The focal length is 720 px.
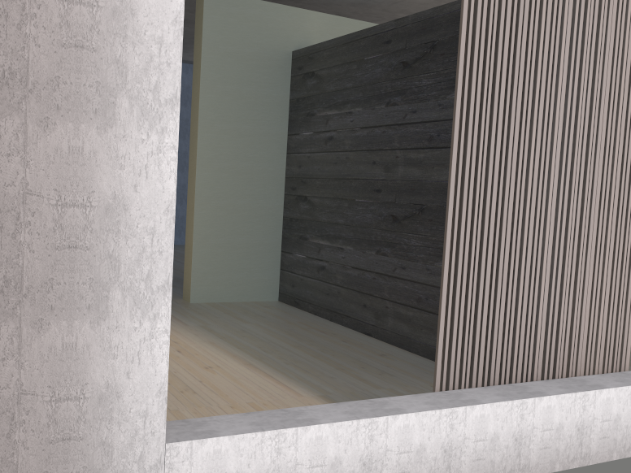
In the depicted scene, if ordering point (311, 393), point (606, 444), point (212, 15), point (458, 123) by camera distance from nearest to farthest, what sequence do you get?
1. point (458, 123)
2. point (606, 444)
3. point (311, 393)
4. point (212, 15)

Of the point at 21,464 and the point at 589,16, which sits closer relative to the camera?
the point at 21,464

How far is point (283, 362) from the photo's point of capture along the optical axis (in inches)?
161

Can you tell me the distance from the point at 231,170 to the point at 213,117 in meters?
0.45

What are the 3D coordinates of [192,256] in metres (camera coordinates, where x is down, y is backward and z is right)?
(0.16, -5.92, -1.00)

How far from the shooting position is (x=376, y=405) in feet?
8.15

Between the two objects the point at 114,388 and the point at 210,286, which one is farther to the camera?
the point at 210,286

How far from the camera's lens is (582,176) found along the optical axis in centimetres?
298

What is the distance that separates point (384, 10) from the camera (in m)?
7.06

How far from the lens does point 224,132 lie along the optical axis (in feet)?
19.5

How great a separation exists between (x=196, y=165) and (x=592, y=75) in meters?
3.58

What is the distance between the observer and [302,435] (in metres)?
2.23

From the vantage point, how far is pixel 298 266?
597cm

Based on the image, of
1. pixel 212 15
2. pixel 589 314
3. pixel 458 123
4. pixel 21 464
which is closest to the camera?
pixel 21 464

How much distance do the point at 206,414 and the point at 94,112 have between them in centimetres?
166

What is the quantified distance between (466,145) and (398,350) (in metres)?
2.15

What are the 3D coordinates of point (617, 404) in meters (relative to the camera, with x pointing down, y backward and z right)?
(0.69, -2.90, 1.24)

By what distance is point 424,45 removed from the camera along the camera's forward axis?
4490mm

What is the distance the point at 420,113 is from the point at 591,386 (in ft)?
7.15

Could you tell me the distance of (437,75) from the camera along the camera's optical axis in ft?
14.3

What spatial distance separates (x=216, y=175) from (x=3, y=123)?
165 inches

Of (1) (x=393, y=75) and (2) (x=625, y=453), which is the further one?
(1) (x=393, y=75)

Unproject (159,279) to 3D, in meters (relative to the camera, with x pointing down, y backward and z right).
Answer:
(0.12, -1.97, -0.42)
